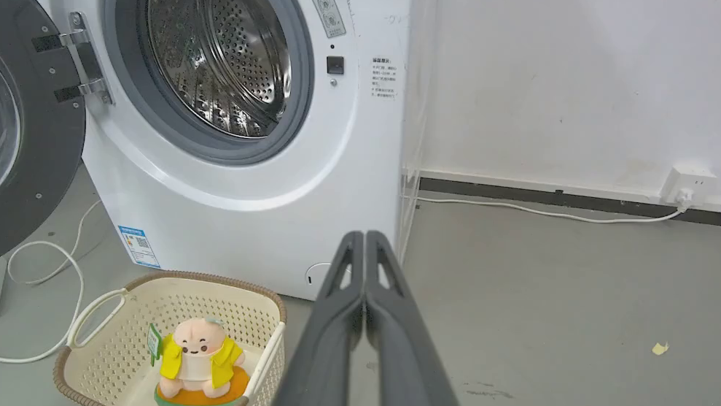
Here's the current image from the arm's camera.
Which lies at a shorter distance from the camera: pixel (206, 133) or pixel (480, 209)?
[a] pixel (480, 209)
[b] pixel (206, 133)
b

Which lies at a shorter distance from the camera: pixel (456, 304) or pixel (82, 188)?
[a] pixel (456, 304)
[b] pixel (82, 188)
a

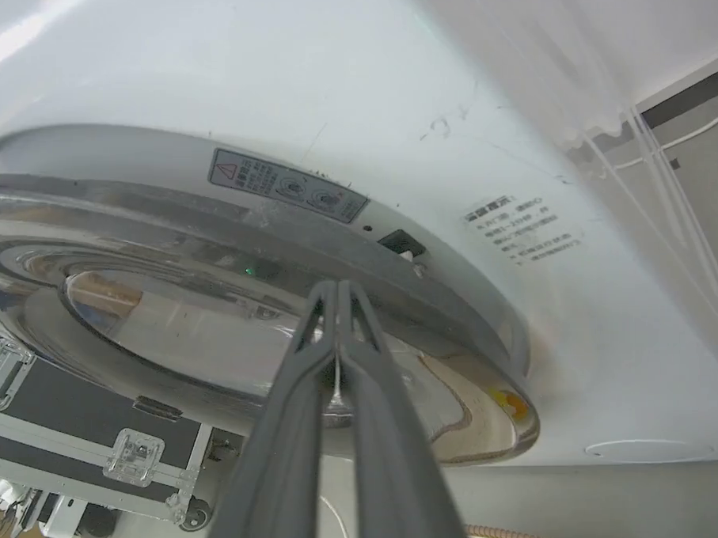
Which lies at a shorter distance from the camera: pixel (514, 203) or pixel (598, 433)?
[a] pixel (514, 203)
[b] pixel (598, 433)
a

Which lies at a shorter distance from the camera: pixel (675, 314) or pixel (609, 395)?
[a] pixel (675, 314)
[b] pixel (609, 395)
a

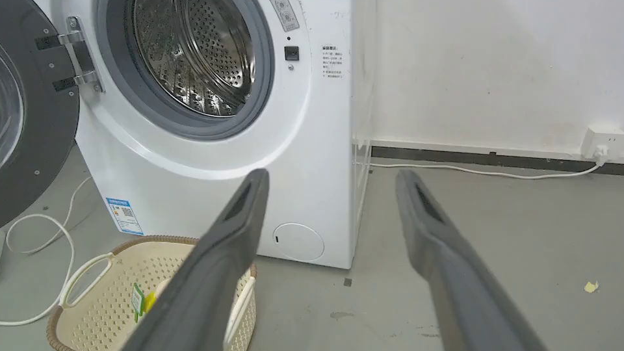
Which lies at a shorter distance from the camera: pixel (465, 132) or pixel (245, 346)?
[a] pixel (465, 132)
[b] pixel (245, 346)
b

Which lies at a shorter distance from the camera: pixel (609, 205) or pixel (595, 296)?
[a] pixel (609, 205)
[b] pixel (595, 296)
b

